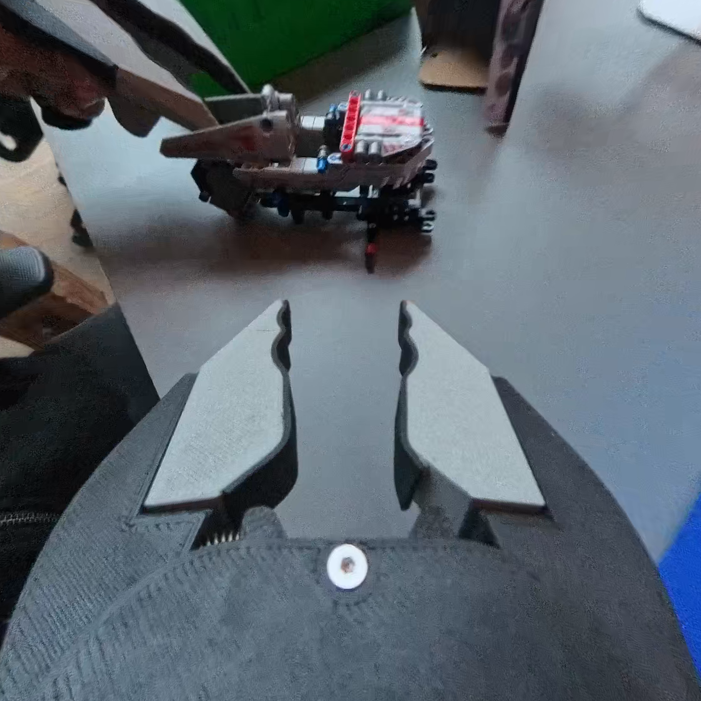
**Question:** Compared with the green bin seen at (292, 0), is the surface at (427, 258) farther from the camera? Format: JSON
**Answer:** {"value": false}

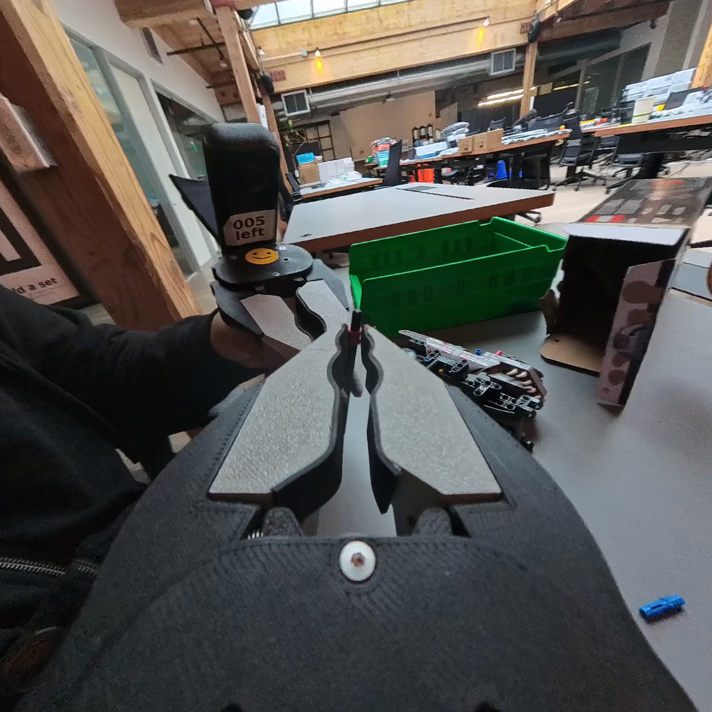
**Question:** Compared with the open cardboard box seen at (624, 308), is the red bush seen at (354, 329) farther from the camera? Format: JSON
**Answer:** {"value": false}

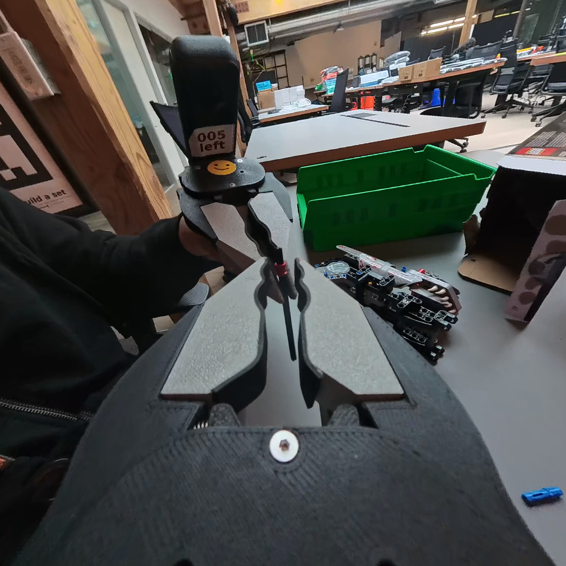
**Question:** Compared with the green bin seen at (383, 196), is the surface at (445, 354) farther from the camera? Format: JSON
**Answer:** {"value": false}

